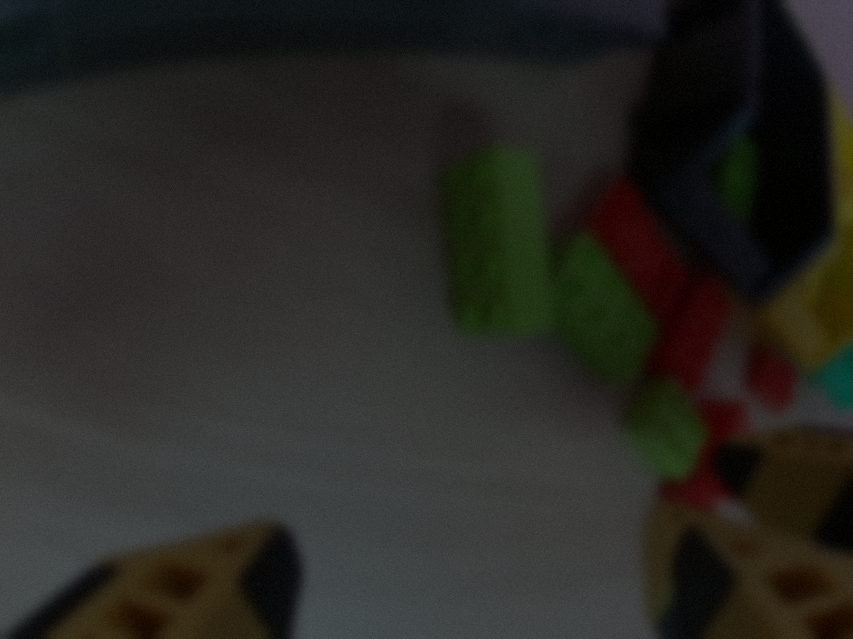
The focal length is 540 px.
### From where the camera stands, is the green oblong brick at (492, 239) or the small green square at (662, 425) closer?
the green oblong brick

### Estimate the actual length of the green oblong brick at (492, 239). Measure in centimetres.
6.3cm

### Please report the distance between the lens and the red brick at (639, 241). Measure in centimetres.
23.5cm

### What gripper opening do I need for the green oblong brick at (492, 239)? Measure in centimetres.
3.8cm

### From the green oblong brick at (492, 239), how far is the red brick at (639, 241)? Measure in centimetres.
8.8cm

